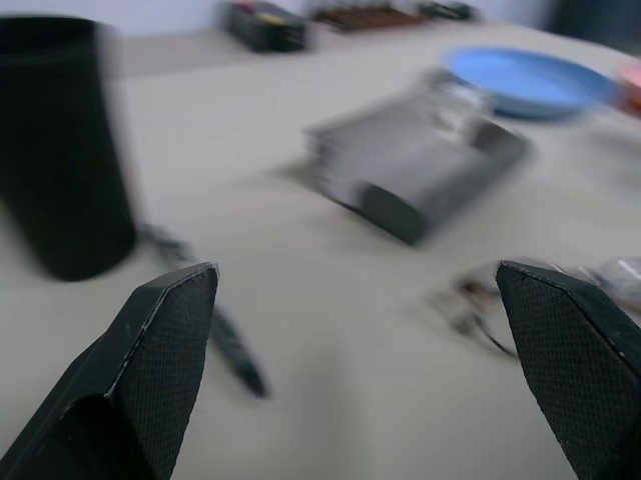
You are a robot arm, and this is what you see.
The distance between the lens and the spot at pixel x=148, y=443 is 0.062 m.
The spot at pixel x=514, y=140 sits 0.302 m from the camera.
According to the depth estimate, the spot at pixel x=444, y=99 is 0.377 m from the camera.
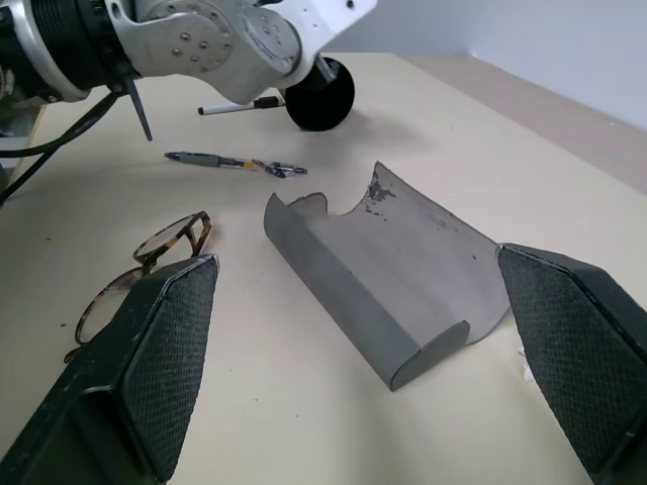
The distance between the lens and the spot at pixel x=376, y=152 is 0.432 m.
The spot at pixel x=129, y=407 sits 0.058 m from the camera.
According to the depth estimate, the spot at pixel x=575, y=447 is 0.072 m from the camera.
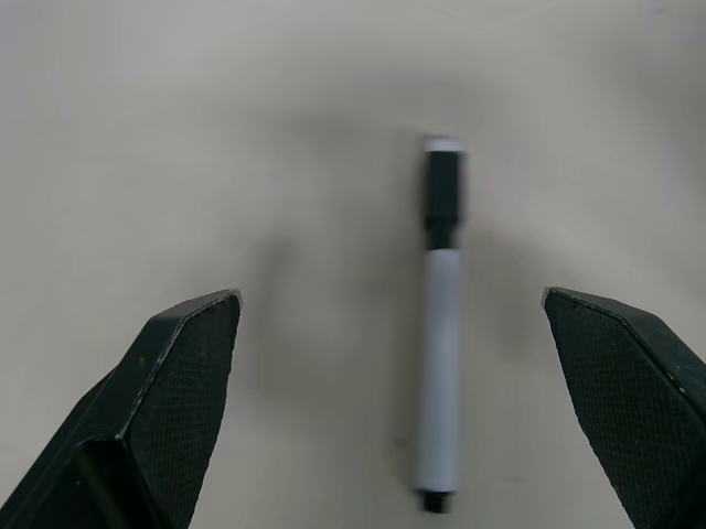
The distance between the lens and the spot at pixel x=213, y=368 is 0.084 m.
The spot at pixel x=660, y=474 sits 0.063 m from the camera.
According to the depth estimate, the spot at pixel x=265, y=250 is 0.145 m from the camera.
